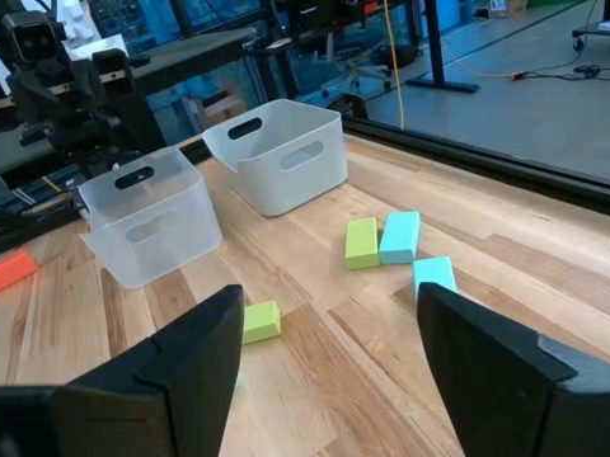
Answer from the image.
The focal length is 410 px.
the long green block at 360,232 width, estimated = 3 cm
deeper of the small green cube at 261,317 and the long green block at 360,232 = the long green block
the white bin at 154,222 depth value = 43 cm
